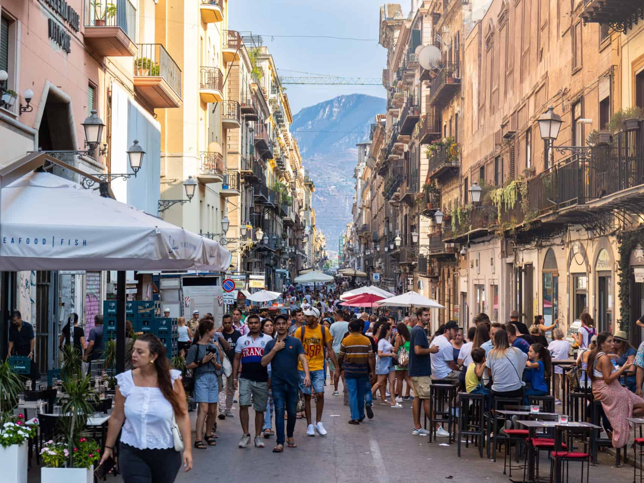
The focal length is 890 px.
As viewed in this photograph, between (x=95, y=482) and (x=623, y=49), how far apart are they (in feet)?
44.4

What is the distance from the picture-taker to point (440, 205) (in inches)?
1721

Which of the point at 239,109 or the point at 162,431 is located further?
the point at 239,109

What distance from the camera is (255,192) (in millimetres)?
56428

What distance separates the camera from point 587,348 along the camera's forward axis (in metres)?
17.4

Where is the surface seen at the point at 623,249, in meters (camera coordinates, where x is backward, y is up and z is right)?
(-17.04, -0.16, 5.75)

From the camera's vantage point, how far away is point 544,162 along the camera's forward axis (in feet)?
75.6

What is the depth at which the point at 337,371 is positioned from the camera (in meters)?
18.7

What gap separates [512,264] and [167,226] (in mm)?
20976

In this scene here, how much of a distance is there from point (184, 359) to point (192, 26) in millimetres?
23849

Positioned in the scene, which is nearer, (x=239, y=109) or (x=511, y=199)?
(x=511, y=199)

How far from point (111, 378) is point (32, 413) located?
152 cm

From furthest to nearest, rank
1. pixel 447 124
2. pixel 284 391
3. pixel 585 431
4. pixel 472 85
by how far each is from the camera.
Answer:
pixel 447 124 > pixel 472 85 > pixel 284 391 > pixel 585 431

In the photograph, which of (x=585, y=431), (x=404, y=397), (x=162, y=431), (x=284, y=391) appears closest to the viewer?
(x=162, y=431)

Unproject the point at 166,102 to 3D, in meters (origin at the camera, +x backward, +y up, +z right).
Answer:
(-27.78, 4.34, -4.85)

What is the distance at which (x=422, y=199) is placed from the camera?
44.7 m

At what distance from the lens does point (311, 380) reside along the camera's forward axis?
526 inches

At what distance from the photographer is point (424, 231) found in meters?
48.1

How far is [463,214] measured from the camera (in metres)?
32.8

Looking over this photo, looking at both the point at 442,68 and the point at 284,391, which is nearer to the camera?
the point at 284,391

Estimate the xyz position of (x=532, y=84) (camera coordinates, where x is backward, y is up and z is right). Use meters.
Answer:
(-25.56, 4.49, 6.01)

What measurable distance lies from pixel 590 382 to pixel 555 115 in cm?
579

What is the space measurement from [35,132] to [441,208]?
27960mm
